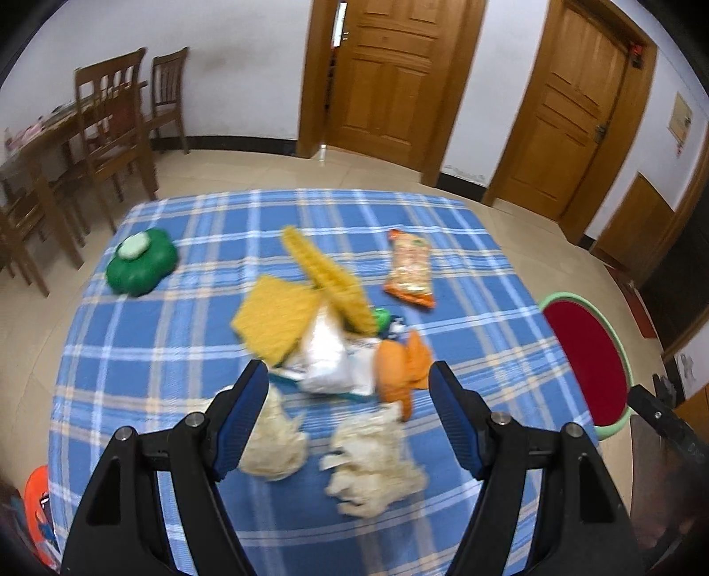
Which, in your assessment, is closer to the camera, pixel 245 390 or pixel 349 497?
pixel 245 390

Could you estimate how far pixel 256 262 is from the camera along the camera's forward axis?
0.278 meters

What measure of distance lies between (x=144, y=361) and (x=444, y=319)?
0.289 m

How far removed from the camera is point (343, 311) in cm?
18.9

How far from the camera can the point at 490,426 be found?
2.70 inches

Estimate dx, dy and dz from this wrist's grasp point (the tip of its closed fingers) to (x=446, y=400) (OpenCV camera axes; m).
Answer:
(0.036, 0.006, -0.038)

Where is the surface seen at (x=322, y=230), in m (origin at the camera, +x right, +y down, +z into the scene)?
(-0.036, -0.076, 0.327)

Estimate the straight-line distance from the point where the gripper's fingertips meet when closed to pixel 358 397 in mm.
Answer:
73

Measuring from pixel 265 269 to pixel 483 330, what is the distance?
0.773 ft

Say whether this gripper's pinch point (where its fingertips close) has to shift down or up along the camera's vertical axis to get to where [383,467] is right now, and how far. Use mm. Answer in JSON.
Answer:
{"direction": "down", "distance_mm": 68}

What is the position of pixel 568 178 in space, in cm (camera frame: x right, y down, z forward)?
(177.7, -93.2, 155.1)

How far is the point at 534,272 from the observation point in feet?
4.280

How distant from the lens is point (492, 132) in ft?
4.345

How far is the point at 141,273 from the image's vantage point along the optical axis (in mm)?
217

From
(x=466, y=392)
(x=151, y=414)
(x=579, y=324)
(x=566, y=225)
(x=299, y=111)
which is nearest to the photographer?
(x=466, y=392)

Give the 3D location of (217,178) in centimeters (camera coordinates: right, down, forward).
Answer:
(-85.5, -72.5, 147.6)

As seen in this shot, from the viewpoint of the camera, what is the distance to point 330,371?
16.5 cm

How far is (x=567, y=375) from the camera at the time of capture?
0.230m

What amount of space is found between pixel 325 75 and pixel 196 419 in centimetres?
203.9

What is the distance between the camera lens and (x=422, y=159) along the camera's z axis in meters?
1.778

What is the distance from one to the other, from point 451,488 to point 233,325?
217mm

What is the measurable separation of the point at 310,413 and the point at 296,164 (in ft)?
5.966

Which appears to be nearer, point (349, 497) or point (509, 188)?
point (349, 497)

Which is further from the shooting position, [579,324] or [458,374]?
[579,324]

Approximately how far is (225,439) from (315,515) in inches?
5.06

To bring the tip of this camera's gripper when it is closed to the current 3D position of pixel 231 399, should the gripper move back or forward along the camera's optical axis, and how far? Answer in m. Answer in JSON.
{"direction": "back", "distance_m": 0.049}

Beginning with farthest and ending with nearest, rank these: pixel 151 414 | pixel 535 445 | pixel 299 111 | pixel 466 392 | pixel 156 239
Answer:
1. pixel 299 111
2. pixel 156 239
3. pixel 151 414
4. pixel 466 392
5. pixel 535 445
